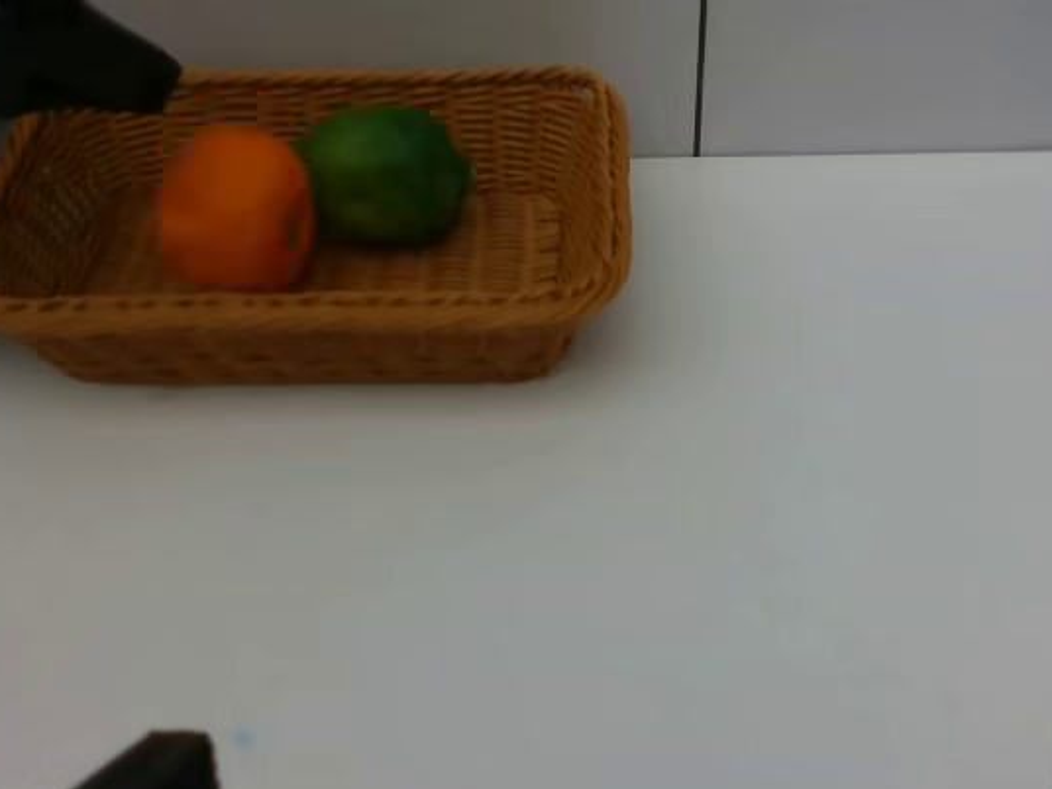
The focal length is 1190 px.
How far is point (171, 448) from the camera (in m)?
0.53
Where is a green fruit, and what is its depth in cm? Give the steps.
Location: (391, 177)
Edges: (311, 175), (472, 175)
Size in pixels = 472 - 311 = 161 px
Actual size ≈ 8.0 cm
Distance = focal length × actual size / size in pixels = 1190 × 8.0 / 161 = 59.1 cm
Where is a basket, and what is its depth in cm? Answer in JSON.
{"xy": [487, 305], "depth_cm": 50.4}
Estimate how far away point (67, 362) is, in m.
0.53
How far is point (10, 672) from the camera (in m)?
0.45
